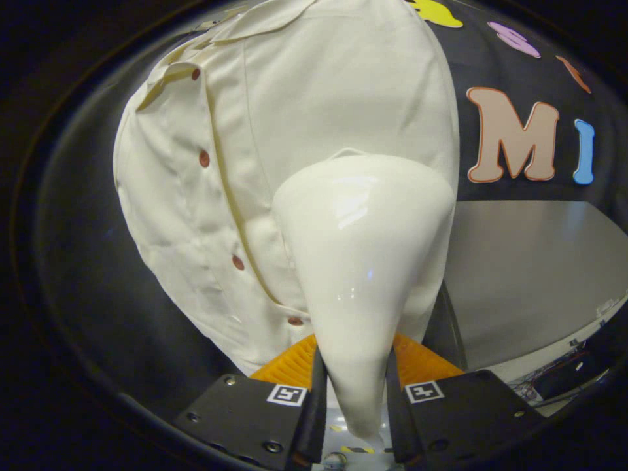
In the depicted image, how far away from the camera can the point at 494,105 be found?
0.715 ft

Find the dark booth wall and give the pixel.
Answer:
(523,66)

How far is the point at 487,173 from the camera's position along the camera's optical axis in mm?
324

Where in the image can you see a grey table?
[536,275]

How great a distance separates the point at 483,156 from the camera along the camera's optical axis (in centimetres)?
30.4

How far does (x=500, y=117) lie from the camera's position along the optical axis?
230 mm

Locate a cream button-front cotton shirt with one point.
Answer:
(301, 131)

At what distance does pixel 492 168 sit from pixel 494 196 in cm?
8.2

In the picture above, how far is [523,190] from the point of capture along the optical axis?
1.018 ft

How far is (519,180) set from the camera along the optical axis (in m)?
0.30

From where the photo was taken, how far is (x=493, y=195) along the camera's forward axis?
34.9cm

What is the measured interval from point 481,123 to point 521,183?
0.21m

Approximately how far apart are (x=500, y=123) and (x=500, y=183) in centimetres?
17.1

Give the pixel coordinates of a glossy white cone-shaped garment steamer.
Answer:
(360,262)

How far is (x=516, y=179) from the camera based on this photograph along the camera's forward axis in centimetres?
30.4

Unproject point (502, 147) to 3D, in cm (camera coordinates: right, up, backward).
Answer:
(38.8, 23.1, -27.4)

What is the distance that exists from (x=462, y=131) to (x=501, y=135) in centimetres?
10.4

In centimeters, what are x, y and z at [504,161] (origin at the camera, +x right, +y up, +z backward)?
(40.5, 20.1, -29.3)
